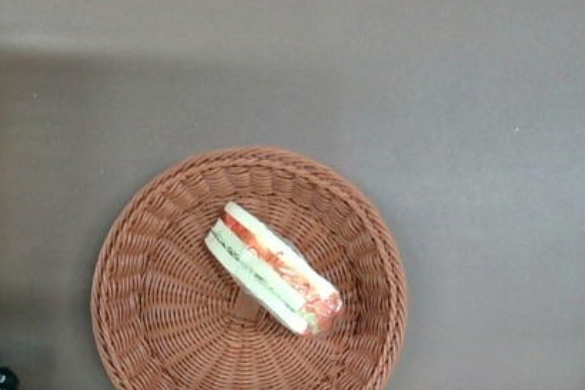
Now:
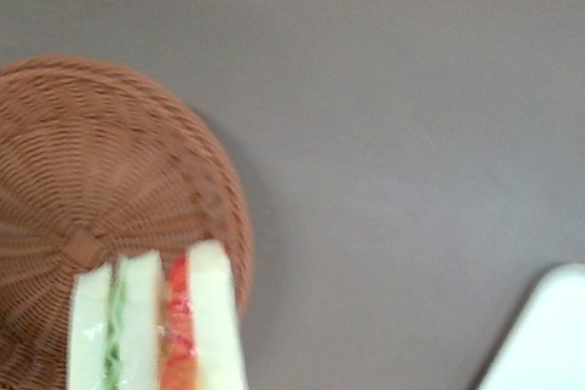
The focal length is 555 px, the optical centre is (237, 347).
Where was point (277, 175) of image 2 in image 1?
[394, 197]
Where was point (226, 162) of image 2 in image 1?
[363, 198]
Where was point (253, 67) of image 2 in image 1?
[352, 116]
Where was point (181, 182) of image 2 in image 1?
[317, 226]
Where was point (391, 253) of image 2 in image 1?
[510, 234]
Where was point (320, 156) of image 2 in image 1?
[427, 171]
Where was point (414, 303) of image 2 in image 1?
[542, 271]
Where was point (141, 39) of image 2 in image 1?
[254, 121]
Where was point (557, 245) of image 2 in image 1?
out of view
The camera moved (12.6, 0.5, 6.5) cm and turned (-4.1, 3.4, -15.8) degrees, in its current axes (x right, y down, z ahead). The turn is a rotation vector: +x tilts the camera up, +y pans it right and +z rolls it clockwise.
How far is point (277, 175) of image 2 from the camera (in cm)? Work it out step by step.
Match in image 1: (394, 197)
Lens distortion: small
With the camera's turn undone = (394, 197) rotated by (4.1, -3.4, 15.8) degrees = (402, 201)
Parallax in x = 402 - 277 = 125 px
Pixels from centre = 402 - 237 = 165 px
Depth = (focal length * move right - pixels from centre * move ahead) / parallax = (555 * 12.6 - 165 * 6.5) / 125 = (6993 - 1072.5) / 125 = 5920.5 / 125 = 47.4 cm
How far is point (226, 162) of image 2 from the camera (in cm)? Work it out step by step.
Match in image 1: (363, 198)
Lens distortion: small
With the camera's turn undone = (363, 198) rotated by (4.1, -3.4, 15.8) degrees = (373, 193)
Parallax in x = 373 - 226 = 147 px
Pixels from centre = 373 - 237 = 136 px
Depth = (focal length * move right - pixels from centre * move ahead) / parallax = (555 * 12.6 - 136 * 6.5) / 147 = (6993 - 884) / 147 = 6109 / 147 = 41.6 cm
